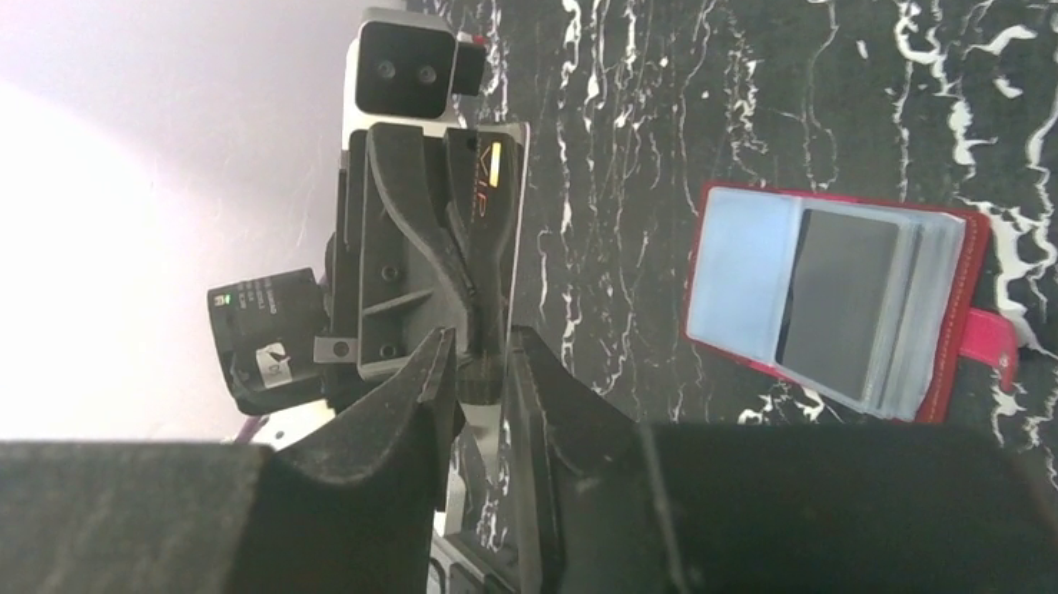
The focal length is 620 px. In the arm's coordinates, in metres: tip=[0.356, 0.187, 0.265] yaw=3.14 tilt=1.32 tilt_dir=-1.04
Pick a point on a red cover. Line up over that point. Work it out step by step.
Red cover: at (975, 256)
Spot straight below the gripper: (983, 323)
Offset right in the picture ≈ 0.001 m
Offset up in the picture ≈ 0.028 m
Picture right, in the arm's axes = (cos(yaw), sin(yaw)) = (cos(3.14), sin(3.14)) = (-1.000, 0.002)
Picture up, in the arm's axes = (-sin(yaw), cos(yaw)) = (-0.002, -1.000)
Move = offset right × picture right + offset up × picture up = 0.001 × (-1.000, 0.002) + 0.028 × (-0.002, -1.000) = (-0.001, -0.028) m
New position = tip + move = (0.356, 0.187) + (-0.001, -0.028) = (0.355, 0.159) m
Length of the move = √((-0.001)² + (-0.028)²) = 0.028 m
Lined up already (within 0.02 m)? 0.028 ≥ 0.02, so no
